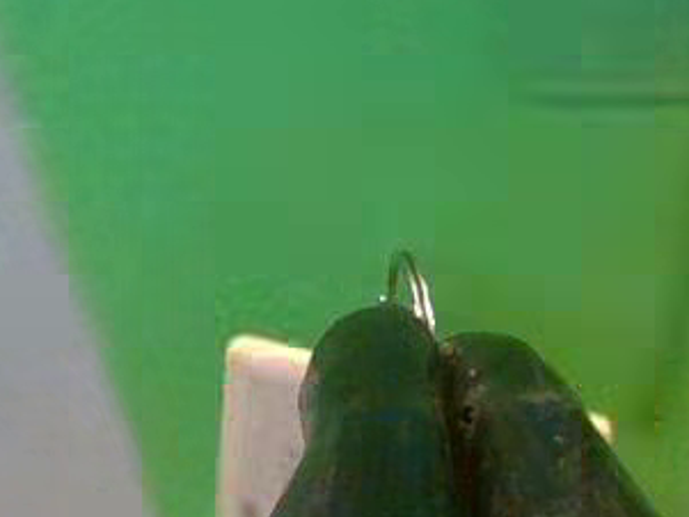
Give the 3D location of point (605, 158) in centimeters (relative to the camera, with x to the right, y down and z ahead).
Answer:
(3.2, -1.2, 11.2)

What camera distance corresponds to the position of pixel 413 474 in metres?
0.066

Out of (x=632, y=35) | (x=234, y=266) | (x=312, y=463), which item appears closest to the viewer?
(x=312, y=463)

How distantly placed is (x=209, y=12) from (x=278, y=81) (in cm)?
1.3

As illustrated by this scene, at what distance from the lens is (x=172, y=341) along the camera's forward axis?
0.540ft

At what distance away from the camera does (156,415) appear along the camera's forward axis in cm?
18.0

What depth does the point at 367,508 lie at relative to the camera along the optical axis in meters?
0.063

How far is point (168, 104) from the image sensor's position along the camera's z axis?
0.138 m

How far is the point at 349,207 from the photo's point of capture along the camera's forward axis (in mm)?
131

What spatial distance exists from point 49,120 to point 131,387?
0.182ft

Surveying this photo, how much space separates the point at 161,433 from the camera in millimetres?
182

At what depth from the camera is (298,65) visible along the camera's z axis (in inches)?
4.90

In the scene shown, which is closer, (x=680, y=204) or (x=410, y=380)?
(x=410, y=380)

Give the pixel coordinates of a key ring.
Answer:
(410, 284)

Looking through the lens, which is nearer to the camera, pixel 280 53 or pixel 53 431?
pixel 280 53

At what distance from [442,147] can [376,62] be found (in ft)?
0.045

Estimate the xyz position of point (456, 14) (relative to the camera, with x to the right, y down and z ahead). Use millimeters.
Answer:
(14, -29, 112)

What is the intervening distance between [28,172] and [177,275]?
3.3 cm
